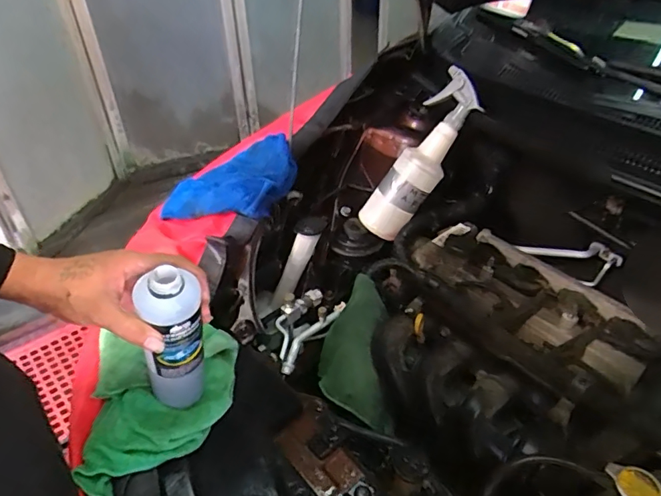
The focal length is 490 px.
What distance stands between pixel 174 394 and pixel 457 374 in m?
0.412

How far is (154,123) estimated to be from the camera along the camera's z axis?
7.001 ft

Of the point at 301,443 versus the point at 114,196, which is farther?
the point at 114,196

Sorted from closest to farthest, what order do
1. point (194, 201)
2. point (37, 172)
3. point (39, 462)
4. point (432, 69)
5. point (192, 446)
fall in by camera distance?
point (39, 462)
point (192, 446)
point (194, 201)
point (432, 69)
point (37, 172)

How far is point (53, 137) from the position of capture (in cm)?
184.2

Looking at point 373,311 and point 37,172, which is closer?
point 373,311

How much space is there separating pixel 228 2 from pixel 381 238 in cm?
168.0

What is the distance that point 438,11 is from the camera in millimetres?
1013

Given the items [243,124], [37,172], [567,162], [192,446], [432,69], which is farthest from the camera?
[243,124]

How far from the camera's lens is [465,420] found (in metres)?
0.638

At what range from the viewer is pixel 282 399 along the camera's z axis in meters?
0.660

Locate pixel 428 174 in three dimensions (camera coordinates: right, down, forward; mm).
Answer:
(164, -124, 816)

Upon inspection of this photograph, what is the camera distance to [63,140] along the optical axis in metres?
1.861

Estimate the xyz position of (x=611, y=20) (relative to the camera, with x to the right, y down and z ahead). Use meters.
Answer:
(0.467, -0.377, 0.799)

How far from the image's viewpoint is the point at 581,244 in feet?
2.959

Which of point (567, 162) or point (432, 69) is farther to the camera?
point (432, 69)

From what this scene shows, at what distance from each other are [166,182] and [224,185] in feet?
5.574

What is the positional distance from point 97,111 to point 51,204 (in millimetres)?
433

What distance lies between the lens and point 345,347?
0.760 meters

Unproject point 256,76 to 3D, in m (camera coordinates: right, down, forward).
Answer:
(-0.372, -0.870, 2.488)

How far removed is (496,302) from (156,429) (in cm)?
50.5

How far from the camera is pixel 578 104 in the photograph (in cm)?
76.1

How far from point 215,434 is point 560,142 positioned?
0.630m
